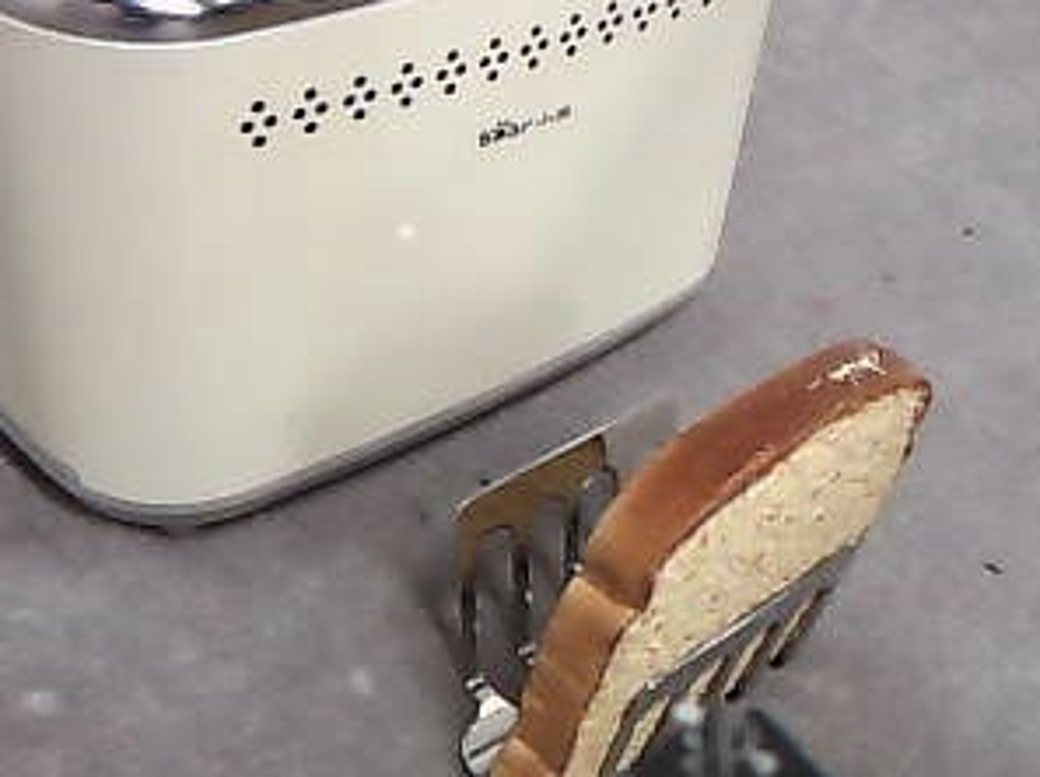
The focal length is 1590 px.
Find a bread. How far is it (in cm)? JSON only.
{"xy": [782, 477], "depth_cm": 34.0}
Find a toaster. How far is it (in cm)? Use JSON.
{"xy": [306, 19], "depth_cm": 36.2}
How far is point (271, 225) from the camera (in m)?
0.392
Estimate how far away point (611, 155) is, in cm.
47.0
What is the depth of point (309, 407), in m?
0.447
